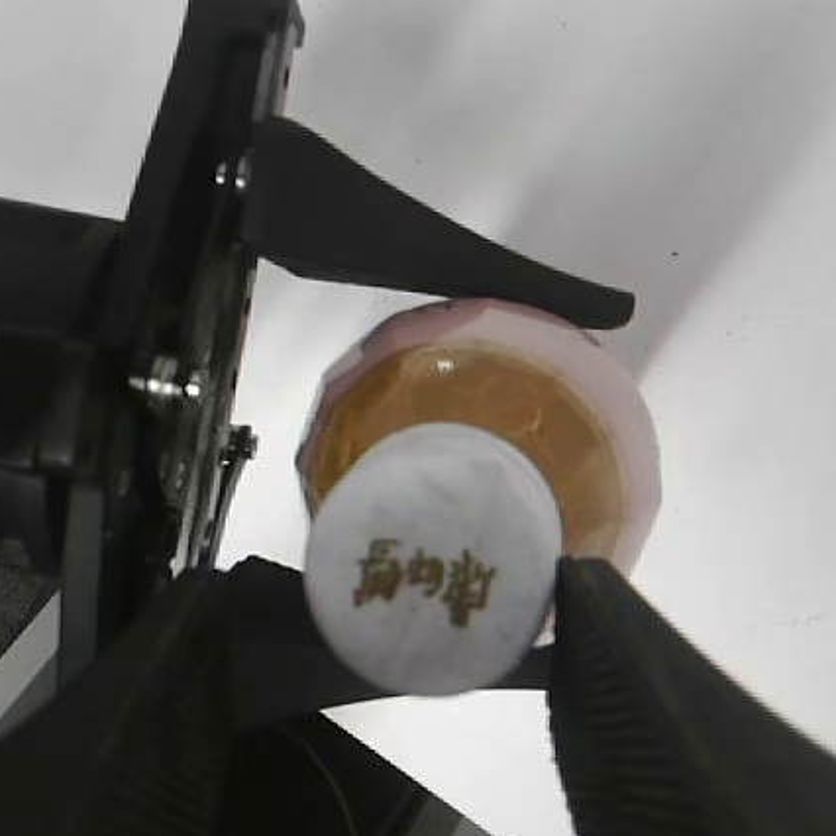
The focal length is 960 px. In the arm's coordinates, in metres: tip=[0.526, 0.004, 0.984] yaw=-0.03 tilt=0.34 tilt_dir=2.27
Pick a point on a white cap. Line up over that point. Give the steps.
White cap: at (436, 558)
Spot straight below the gripper: (391, 637)
Gap right in the picture ~ 0.008 m
Gap up in the picture ~ 0.013 m
Picture right, in the arm's axes = (cos(yaw), sin(yaw)) = (cos(-0.03), sin(-0.03)) = (1.000, -0.030)
Picture up, in the arm's axes = (-sin(yaw), cos(yaw)) = (0.030, 1.000)
Move = gap right * picture right + gap up * picture up = 0.008 * (1.000, -0.030) + 0.013 * (0.030, 1.000) = (0.008, 0.013) m
Target = tip + move = (0.526, 0.004) + (0.008, 0.013) = (0.534, 0.017) m
Length of the move = sqrt(0.008**2 + 0.013**2) = 0.015 m
Lined up to begin with (within 0.02 m)? 0.015 < 0.02, so yes
